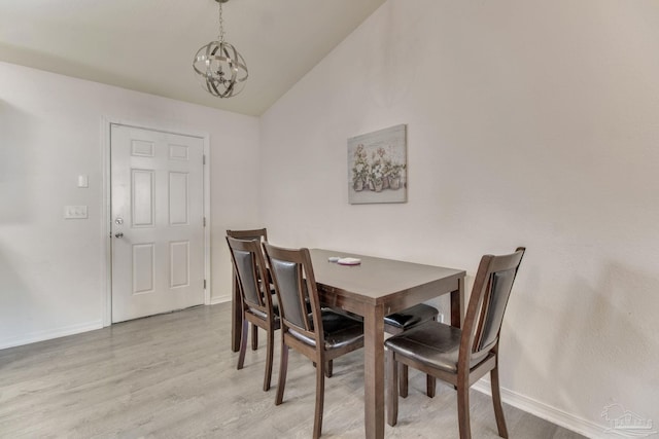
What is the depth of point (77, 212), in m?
2.721
